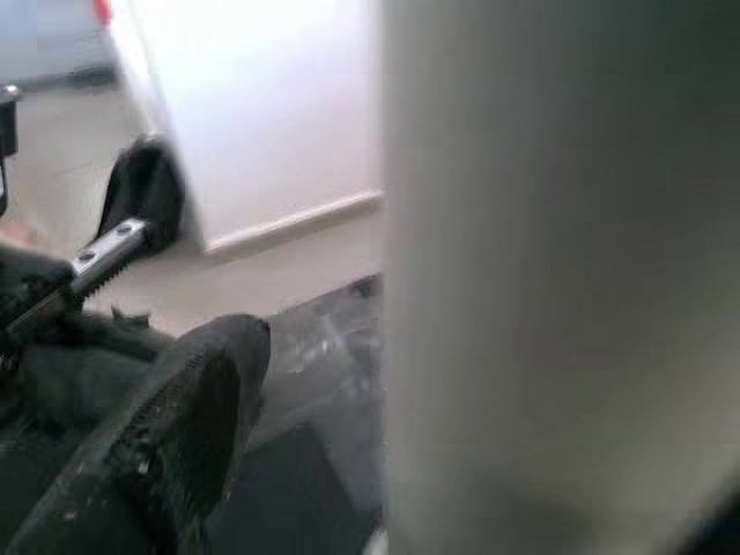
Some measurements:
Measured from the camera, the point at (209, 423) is 3 inches away.
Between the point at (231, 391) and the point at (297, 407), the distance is 5 inches.
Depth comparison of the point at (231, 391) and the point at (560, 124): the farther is the point at (231, 391).
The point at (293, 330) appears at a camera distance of 9 inches.
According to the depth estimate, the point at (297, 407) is 8 inches from the camera.
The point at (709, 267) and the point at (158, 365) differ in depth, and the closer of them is the point at (709, 267).
